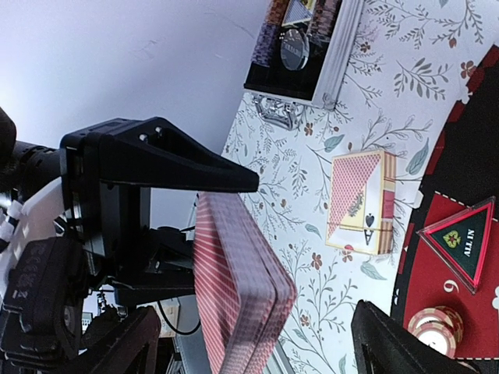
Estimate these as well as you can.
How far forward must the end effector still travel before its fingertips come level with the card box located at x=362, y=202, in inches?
5.1 inches
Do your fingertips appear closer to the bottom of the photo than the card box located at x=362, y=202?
yes
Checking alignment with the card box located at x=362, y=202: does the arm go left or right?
right
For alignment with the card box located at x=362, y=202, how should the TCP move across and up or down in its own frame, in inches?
3.9 inches to the right and 0.8 inches down
